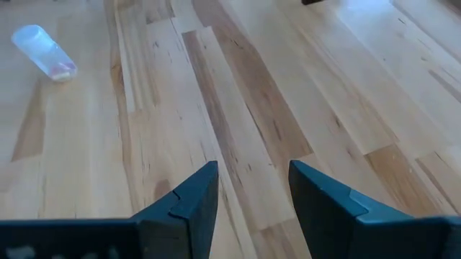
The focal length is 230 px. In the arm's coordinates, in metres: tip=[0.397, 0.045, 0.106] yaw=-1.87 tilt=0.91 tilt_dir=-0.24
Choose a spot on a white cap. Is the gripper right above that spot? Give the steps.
White cap: pixel (31, 38)
Going straight down, the gripper lands at: (256, 218)
Error right in the image ≈ -0.233 m
Error up in the image ≈ 0.170 m
Image right, in the arm's axes = (cos(yaw), sin(yaw)) = (cos(-1.87), sin(-1.87)) = (-0.295, -0.956)
Image up, in the arm's axes = (-sin(yaw), cos(yaw)) = (0.956, -0.295)
Move = error right × image right + error up × image up = -0.233 × (-0.295, -0.956) + 0.170 × (0.956, -0.295) = (0.231, 0.173) m
Target = tip + move = (0.397, 0.045) + (0.231, 0.173) = (0.628, 0.218) m
Distance to move = √(0.231² + 0.173²) = 0.289 m
Lined up (within 0.02 m)? 0.289 ≥ 0.02, so no
